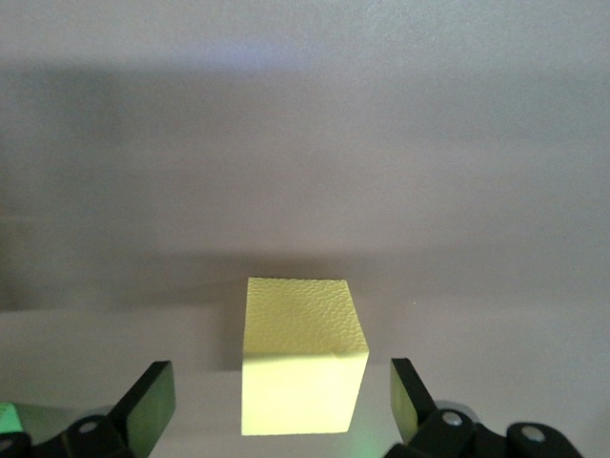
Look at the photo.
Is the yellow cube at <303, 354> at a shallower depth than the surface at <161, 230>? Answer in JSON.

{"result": true}

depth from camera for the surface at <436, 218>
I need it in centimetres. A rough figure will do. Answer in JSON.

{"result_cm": 21}

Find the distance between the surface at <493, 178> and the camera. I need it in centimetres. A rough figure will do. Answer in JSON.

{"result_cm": 20}

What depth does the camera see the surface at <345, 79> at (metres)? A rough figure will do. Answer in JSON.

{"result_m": 0.17}

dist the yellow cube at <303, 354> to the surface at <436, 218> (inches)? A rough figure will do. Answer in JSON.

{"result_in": 4}

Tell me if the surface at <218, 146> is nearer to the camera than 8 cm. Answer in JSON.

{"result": false}

